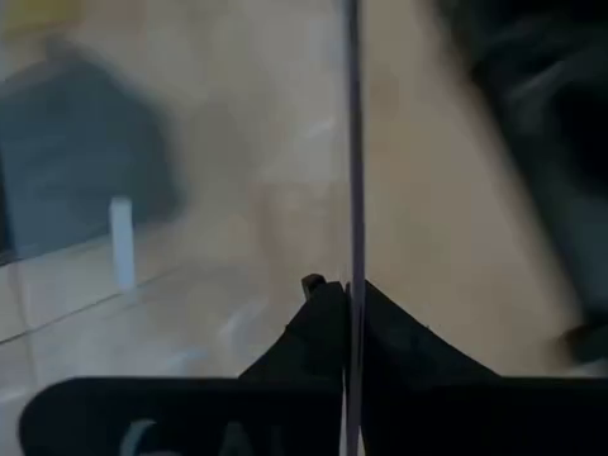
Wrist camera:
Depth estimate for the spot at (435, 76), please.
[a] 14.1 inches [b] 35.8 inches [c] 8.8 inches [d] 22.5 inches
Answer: [a] 14.1 inches
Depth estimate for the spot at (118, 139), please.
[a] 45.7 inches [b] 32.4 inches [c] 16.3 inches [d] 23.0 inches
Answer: [c] 16.3 inches
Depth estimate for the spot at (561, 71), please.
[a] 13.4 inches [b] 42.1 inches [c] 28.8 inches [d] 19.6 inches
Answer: [a] 13.4 inches
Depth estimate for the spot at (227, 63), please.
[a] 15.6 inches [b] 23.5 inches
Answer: [a] 15.6 inches
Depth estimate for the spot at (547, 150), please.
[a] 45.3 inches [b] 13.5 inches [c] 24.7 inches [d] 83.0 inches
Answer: [b] 13.5 inches
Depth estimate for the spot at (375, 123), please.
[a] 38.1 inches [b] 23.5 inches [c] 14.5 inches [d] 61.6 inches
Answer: [c] 14.5 inches
